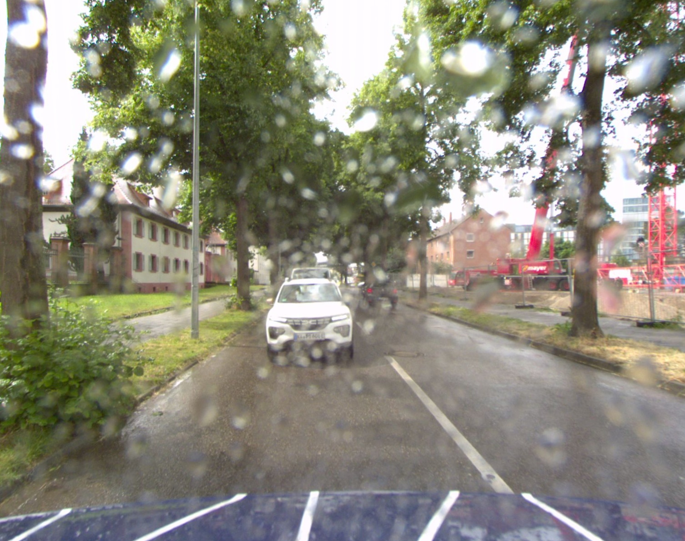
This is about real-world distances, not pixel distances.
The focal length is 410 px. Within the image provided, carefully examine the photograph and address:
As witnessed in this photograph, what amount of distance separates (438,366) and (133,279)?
104 ft

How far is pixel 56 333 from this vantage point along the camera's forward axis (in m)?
4.06

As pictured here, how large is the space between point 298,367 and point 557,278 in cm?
1216

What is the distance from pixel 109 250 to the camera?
29954mm

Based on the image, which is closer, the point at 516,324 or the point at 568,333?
the point at 568,333

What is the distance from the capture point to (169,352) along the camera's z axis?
834 centimetres

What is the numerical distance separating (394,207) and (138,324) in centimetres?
2716

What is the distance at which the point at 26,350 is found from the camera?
150 inches

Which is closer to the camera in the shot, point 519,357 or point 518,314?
point 519,357

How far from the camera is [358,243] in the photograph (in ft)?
154

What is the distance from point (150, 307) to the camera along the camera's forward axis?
17420 mm

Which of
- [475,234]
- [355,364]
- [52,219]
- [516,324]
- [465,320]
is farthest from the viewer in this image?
[475,234]

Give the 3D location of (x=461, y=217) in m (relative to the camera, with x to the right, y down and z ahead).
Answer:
(21.80, -9.71, 78.81)

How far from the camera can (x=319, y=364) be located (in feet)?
24.8

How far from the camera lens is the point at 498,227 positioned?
229ft

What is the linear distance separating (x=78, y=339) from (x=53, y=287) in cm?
2262

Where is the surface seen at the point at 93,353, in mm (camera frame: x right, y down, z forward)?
(-2628, 876, 4146)

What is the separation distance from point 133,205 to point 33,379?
32.1m

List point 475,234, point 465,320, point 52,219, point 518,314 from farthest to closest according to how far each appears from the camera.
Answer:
1. point 475,234
2. point 52,219
3. point 518,314
4. point 465,320

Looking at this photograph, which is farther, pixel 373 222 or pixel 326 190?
pixel 373 222

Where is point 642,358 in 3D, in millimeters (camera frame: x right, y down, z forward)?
(5244, 1556, 7630)

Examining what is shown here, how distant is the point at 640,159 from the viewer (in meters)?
10.3

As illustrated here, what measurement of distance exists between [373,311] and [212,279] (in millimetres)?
43618
